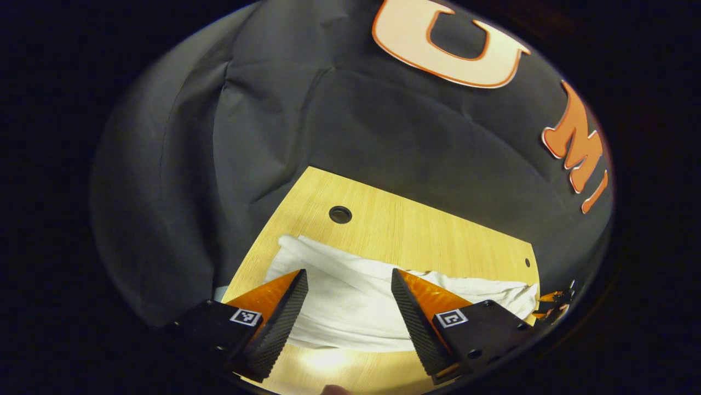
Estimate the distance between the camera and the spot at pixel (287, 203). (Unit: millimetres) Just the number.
416
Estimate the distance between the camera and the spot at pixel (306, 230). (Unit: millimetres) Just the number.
376
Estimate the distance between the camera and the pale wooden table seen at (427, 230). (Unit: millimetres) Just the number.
462
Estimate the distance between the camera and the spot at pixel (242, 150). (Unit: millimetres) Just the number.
355
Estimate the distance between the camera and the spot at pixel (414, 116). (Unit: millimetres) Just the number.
311
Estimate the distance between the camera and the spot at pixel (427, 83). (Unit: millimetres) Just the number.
225
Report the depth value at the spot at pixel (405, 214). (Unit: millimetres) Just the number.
490
